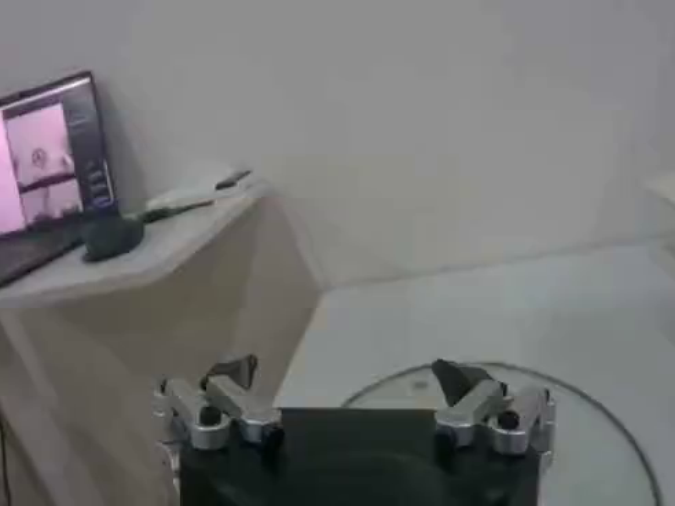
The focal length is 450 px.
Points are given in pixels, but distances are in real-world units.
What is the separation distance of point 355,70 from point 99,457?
3.637ft

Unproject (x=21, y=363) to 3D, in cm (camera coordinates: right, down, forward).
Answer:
(-59.7, 20.9, 83.3)

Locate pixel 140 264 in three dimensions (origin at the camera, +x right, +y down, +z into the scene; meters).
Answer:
(-0.206, 0.012, 0.468)

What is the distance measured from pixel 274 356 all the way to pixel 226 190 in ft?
1.183

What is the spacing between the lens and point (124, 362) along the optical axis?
3.228 ft

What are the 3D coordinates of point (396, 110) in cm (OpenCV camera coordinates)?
(8.9, -21.5, 68.7)

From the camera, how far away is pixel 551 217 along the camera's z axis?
2.276 ft

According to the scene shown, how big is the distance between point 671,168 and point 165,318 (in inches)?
35.23

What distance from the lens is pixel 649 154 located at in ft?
2.099

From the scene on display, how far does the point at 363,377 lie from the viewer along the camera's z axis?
21.64 inches

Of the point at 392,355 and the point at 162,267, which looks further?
the point at 392,355

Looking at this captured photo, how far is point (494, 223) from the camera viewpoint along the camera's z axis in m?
0.713

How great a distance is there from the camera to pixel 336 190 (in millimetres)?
748

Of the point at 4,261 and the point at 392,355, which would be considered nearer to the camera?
the point at 392,355

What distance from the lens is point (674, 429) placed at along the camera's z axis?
0.375 m

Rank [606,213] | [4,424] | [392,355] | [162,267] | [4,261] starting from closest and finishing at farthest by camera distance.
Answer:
[162,267] < [392,355] < [4,261] < [606,213] < [4,424]

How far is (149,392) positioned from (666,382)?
0.952 m

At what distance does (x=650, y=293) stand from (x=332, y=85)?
1.674 ft

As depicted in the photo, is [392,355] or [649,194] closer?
[392,355]

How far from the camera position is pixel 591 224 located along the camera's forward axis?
2.249 feet

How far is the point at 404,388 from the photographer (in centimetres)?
50.8

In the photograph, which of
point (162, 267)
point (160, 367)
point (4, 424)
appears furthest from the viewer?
point (4, 424)

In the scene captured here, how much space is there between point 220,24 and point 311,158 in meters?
0.249
